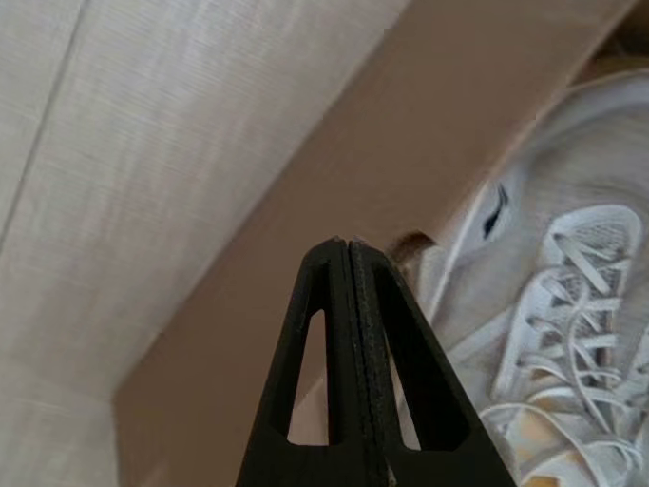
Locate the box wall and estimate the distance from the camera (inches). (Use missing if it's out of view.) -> (273, 241), 10.0 in
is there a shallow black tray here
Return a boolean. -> false
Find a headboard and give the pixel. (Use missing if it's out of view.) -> missing
